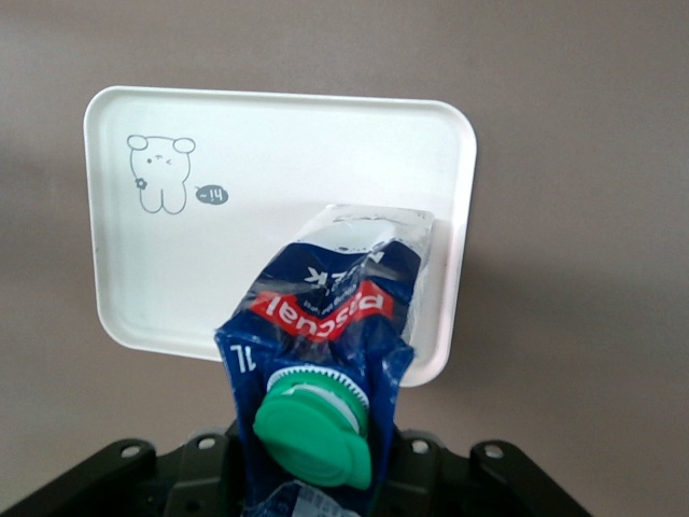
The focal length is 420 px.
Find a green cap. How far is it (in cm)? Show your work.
Location: (312, 419)
Opposite edges: (312, 367), (312, 484)
Apparent span = 484 - 367 = 117 px
Real span ≈ 3.2 cm
Depth = focal length * real span / apparent span = 420 * 3.2 / 117 = 11.5 cm
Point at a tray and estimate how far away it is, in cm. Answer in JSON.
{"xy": [207, 180], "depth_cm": 34.1}
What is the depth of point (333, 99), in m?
0.310
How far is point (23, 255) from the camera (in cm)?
38.3
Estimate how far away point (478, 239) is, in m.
0.318
